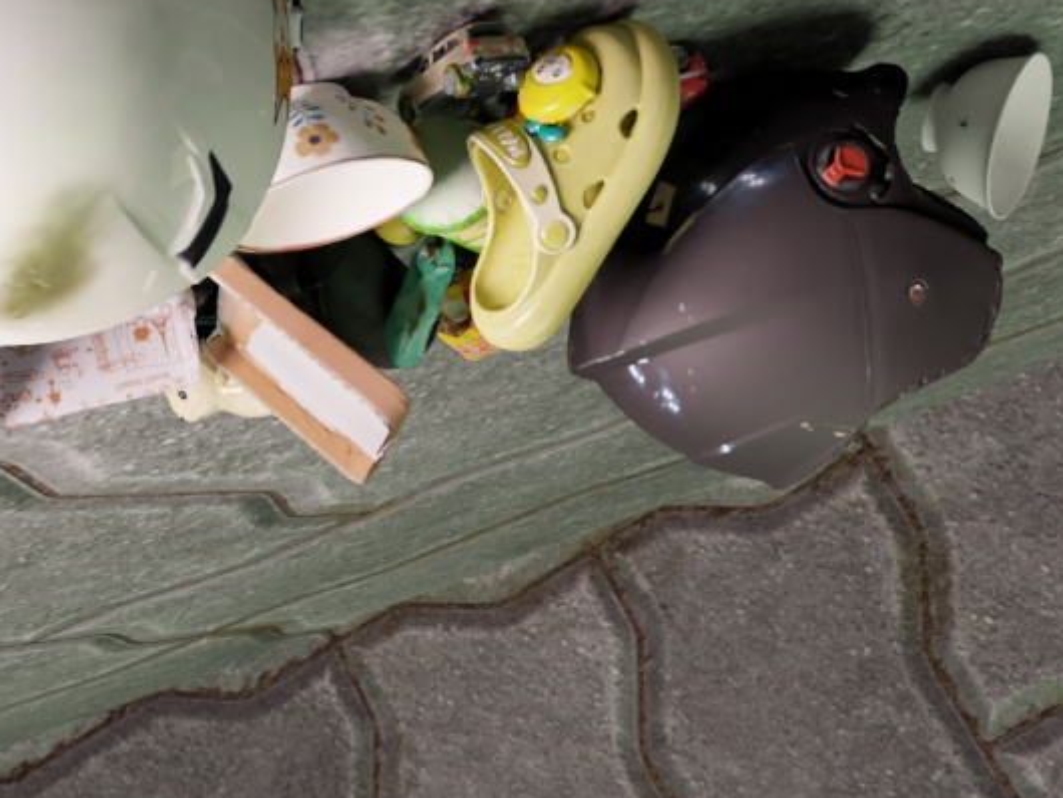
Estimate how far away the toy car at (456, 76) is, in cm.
95.5
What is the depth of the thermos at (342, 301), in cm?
112.6
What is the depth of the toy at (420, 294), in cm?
111.9
